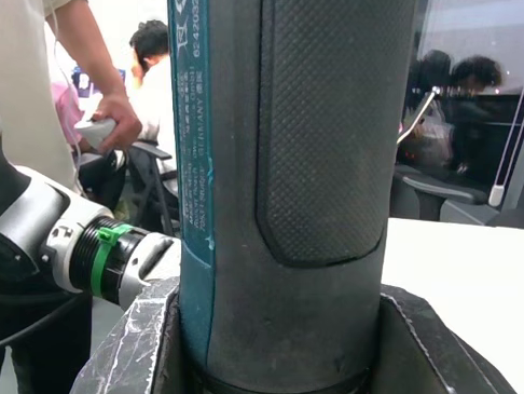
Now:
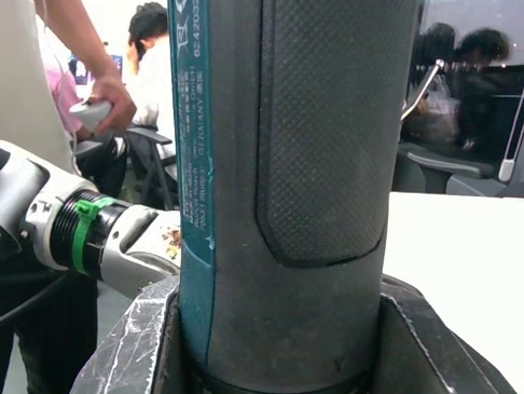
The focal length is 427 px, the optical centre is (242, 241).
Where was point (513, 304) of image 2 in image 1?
[504, 333]
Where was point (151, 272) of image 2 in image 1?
hidden
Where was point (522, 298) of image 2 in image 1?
[512, 326]
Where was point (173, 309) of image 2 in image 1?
on the gripper
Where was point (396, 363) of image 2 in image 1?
on the gripper
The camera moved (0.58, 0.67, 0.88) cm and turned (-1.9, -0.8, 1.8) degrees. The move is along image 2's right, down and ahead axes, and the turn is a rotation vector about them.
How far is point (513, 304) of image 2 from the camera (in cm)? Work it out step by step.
Match in image 1: (504, 333)
Lens distortion: small
Without the rotation = (504, 333) rotated by (1.9, 0.8, -1.8) degrees = (513, 311)
Shift in y = 311 - 304 = 7 px, too small to triangulate
Estimated depth ~ 36.2 cm
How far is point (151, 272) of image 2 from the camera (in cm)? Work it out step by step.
Match in image 1: hidden, so can't triangulate
Estimated depth ~ 24.9 cm
